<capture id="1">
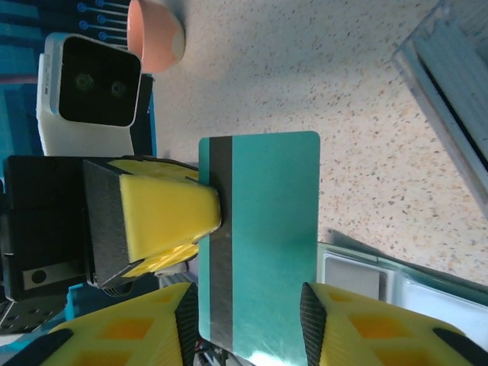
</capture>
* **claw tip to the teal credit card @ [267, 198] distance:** 34 mm
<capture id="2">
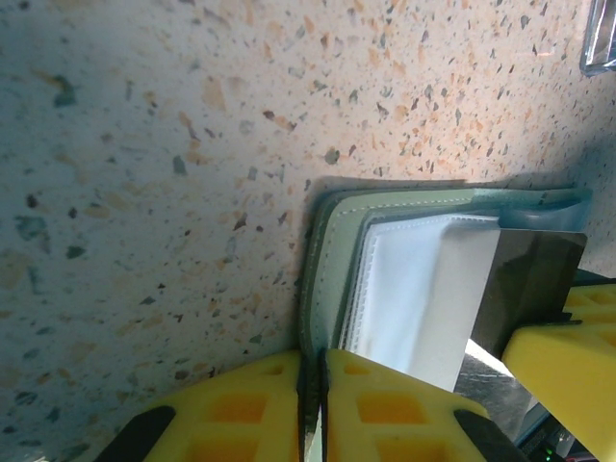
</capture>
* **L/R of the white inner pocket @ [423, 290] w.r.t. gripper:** Right
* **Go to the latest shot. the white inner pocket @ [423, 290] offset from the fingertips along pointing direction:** 21 mm
